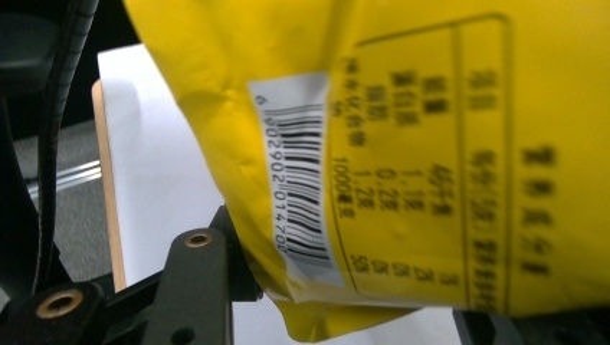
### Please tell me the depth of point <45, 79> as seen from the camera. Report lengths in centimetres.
19.6 centimetres.

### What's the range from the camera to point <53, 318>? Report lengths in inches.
2.2 inches.

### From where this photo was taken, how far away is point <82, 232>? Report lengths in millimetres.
986 millimetres.

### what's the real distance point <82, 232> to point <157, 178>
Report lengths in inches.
39.3 inches.

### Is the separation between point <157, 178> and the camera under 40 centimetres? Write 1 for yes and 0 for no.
1

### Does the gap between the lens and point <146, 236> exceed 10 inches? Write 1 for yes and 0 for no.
0

